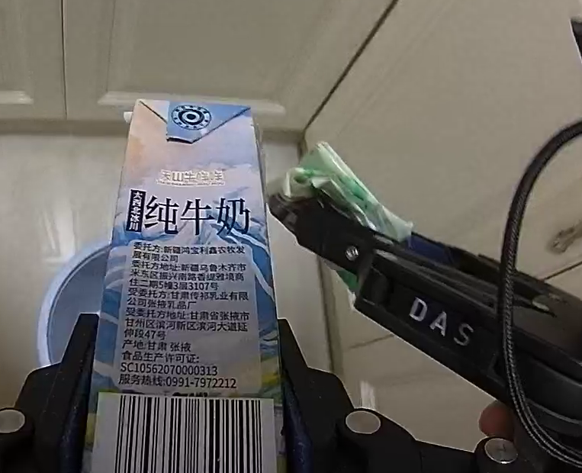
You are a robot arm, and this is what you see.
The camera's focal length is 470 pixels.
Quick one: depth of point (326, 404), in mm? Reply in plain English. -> Point (326, 404) lies at roughly 92 millimetres from the camera.
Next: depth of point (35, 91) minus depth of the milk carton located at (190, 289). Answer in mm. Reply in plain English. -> Depth-wise, point (35, 91) exceeds the milk carton located at (190, 289) by 580 millimetres.
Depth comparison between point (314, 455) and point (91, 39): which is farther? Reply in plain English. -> Measured from the camera, the farther of point (314, 455) and point (91, 39) is point (91, 39).
